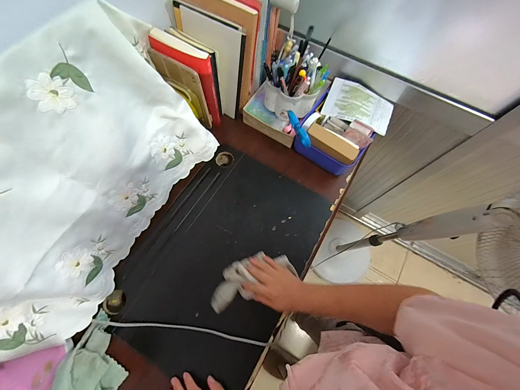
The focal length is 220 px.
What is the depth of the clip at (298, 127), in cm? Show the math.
Edges: (288, 110), (309, 147)
Real size ≈ 10.1 cm
Size in the image = sqrt((309 - 288)^2 + (147 - 110)^2) = 43 px
Distance from the camera = focal length * real size / size in the image = 220 * 10.1 / 43 = 51.7 cm
